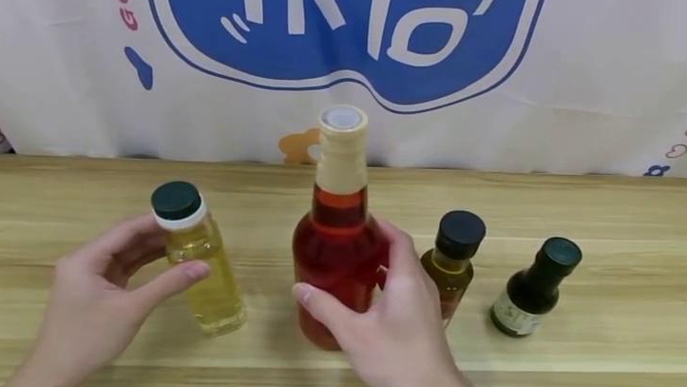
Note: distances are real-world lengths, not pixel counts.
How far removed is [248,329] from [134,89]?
0.33 metres

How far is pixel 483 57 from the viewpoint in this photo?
492 mm

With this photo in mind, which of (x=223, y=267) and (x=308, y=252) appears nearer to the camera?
(x=308, y=252)

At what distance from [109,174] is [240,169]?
0.17 meters

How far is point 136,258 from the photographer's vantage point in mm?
377

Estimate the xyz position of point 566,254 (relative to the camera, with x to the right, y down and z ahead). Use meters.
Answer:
(0.184, 0.056, 0.369)

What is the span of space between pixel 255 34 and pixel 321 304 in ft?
0.99

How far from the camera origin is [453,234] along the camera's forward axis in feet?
1.07

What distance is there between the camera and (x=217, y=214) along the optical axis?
56.6cm

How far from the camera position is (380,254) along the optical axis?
34.7cm

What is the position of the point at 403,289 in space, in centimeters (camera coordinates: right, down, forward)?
(4.1, 7.3, 31.4)

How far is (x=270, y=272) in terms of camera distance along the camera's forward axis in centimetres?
50.6

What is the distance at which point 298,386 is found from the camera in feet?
1.40

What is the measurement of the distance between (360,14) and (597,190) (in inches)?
16.36

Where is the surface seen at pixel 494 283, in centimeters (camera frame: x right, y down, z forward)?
(16.9, 11.1, 50.4)

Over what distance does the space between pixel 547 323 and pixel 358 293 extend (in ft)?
0.73

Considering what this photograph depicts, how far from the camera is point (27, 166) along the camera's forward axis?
0.62 m

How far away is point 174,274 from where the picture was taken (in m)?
0.34

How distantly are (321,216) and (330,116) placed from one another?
87 mm
